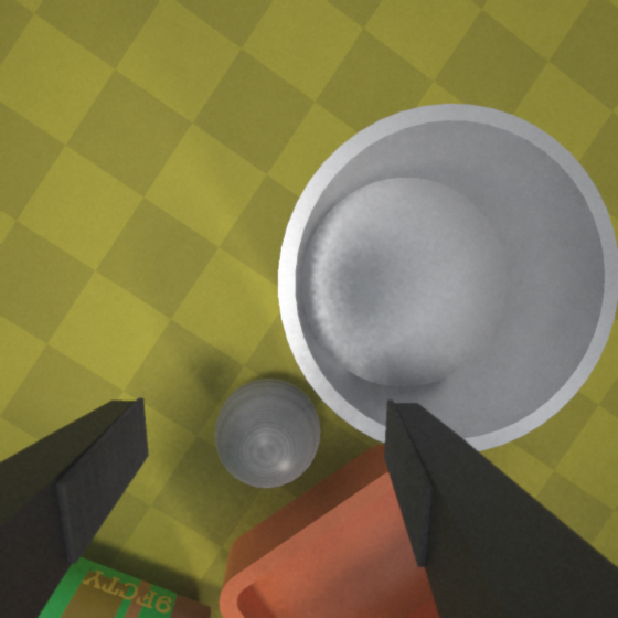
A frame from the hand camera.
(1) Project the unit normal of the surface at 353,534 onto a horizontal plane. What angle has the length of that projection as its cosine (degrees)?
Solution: 90
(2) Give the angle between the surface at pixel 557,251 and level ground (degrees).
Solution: 85
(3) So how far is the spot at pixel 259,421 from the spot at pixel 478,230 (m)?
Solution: 0.12
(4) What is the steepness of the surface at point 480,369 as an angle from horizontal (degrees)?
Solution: 84
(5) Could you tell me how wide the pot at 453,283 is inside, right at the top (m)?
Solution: 0.10
